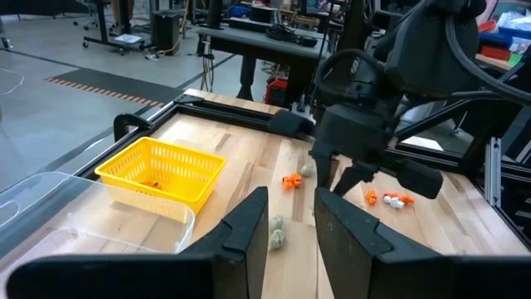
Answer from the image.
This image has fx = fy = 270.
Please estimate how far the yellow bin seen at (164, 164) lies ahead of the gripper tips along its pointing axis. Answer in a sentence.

Projected onto the approach axis, the distance from the fingertips to the yellow bin seen at (164, 164) comes to 0.327 meters.

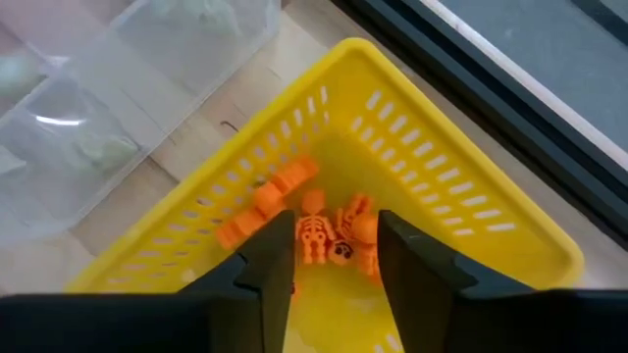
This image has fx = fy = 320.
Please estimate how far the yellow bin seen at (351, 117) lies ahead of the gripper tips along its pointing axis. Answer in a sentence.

Projected onto the approach axis, the distance from the fingertips to the yellow bin seen at (351, 117) comes to 0.056 meters.

